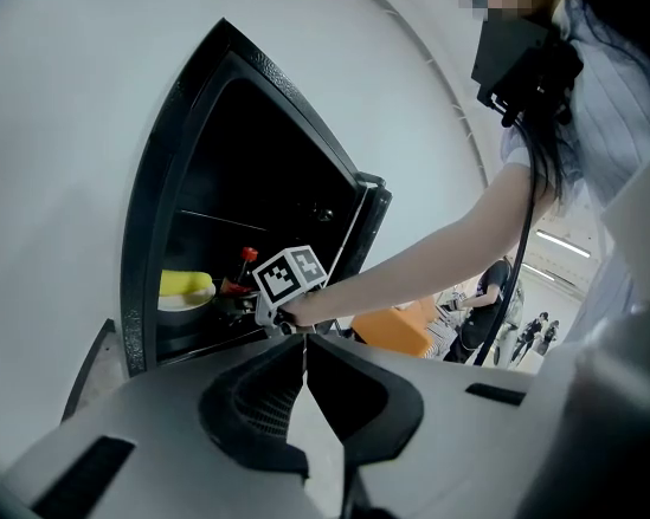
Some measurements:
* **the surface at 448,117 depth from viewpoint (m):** 1.37
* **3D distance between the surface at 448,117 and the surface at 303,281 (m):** 2.30
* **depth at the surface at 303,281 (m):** 0.24
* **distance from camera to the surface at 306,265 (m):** 0.26
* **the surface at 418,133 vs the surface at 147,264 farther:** surface at 418,133
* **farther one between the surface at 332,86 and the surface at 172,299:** surface at 332,86
